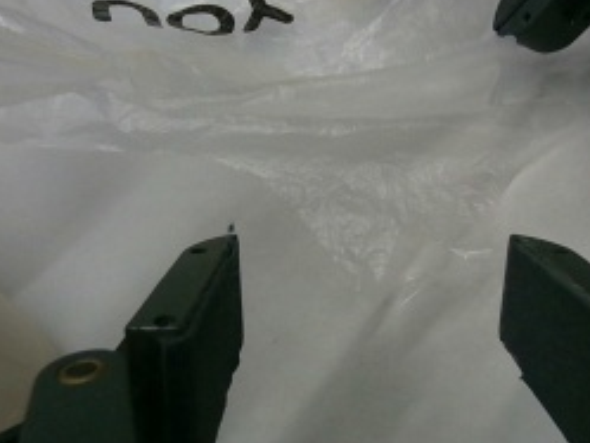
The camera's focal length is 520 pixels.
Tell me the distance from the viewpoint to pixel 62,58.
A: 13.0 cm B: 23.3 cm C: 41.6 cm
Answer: B: 23.3 cm
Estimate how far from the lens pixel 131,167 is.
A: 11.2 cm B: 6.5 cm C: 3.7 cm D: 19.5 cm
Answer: D: 19.5 cm
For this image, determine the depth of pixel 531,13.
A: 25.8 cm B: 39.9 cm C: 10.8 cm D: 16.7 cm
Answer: D: 16.7 cm
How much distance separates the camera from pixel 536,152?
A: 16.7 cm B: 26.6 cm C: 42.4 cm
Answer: A: 16.7 cm
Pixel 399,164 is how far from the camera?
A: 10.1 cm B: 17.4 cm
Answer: B: 17.4 cm
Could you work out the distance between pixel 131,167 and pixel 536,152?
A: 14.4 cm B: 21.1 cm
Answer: A: 14.4 cm
